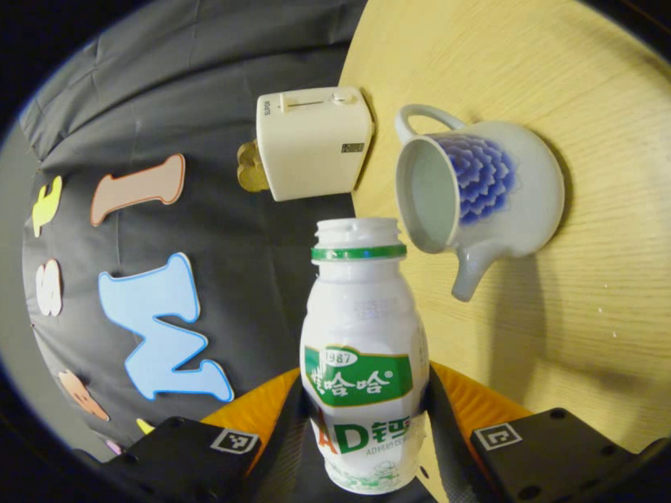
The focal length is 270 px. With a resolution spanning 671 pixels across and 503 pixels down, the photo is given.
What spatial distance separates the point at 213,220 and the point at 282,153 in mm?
281

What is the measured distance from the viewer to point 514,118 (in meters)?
0.118

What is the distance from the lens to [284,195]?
47.9 cm

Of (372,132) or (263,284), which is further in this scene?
(263,284)

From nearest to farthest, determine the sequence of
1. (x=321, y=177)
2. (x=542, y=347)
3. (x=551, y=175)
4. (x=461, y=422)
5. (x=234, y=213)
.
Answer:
(x=461, y=422)
(x=551, y=175)
(x=542, y=347)
(x=321, y=177)
(x=234, y=213)

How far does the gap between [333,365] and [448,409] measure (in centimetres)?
5.2

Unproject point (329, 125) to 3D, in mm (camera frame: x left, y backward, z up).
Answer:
(12, -327, 201)

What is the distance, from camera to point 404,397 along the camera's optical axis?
8.5 cm

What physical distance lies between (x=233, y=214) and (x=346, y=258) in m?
0.514

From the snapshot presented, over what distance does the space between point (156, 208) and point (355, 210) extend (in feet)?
1.578

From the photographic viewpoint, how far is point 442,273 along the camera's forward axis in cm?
26.3

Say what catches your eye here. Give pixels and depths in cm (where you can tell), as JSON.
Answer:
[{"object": "water bottle", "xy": [363, 350]}, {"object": "teapot", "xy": [482, 192]}, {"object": "wooden table", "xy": [621, 228]}, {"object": "toaster", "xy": [315, 141], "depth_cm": 34.0}]

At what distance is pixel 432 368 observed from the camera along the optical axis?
116 millimetres

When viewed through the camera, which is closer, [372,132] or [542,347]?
[542,347]

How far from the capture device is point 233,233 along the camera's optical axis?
538 mm

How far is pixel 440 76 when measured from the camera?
17.4 centimetres

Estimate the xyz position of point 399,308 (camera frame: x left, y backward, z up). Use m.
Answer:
(-0.025, -0.096, -0.025)

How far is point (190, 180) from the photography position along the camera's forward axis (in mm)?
523
